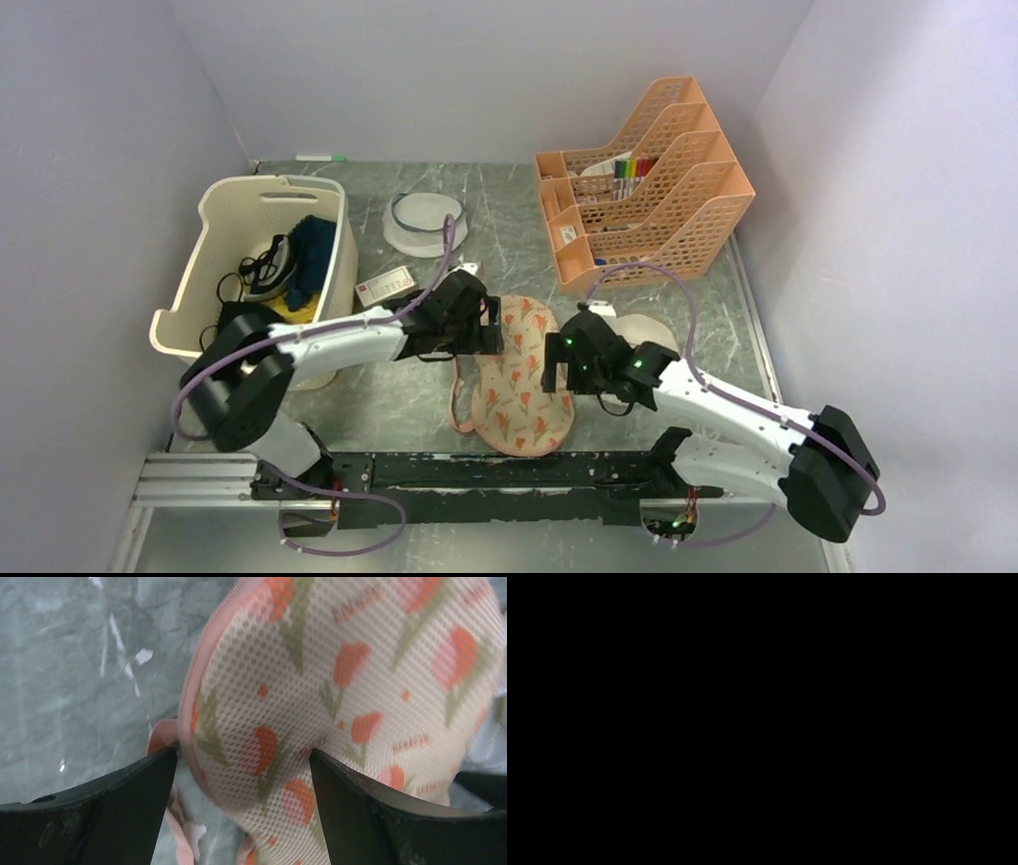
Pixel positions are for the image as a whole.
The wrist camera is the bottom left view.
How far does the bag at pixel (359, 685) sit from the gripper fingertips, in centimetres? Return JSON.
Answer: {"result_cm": 7.2}
